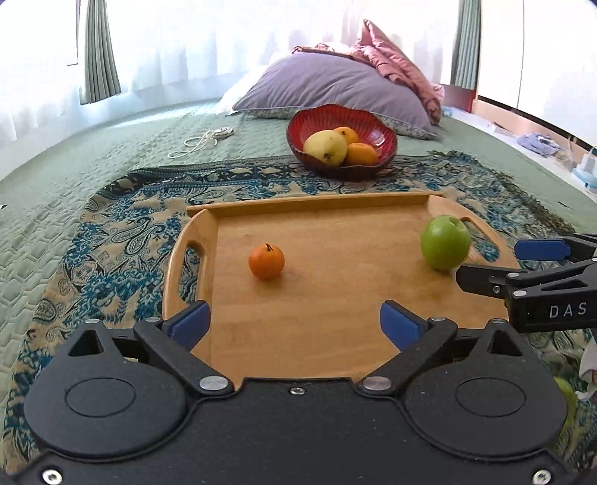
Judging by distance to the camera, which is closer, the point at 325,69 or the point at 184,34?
the point at 325,69

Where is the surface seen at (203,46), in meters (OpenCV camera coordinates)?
(-0.507, -1.028, 1.200)

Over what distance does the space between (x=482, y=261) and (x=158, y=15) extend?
174.5 centimetres

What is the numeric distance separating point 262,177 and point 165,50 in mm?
1345

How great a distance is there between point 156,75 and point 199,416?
1.713 metres

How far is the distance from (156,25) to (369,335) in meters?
1.718

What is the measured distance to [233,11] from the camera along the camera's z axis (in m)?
1.104

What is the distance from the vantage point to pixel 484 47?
3.589 feet

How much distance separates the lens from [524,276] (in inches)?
4.15

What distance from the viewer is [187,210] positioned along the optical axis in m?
0.342

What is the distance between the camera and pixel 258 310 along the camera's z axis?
0.780 ft

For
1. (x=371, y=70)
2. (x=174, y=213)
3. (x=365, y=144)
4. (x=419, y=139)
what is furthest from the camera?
(x=371, y=70)

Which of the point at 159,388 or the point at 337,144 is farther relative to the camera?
the point at 337,144

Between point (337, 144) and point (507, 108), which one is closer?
point (337, 144)

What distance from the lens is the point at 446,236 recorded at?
25.2 centimetres

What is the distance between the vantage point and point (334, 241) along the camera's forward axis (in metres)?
0.316

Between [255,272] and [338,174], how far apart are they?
278 millimetres

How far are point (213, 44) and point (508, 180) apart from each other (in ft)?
4.881

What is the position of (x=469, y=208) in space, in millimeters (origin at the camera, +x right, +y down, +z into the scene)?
(284, -43, 394)

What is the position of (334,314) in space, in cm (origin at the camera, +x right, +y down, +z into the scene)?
(3.3, 7.0, 23.5)

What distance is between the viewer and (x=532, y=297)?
8.9 cm

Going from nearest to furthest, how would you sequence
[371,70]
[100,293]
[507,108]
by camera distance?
[100,293], [371,70], [507,108]

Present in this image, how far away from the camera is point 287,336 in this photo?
217mm
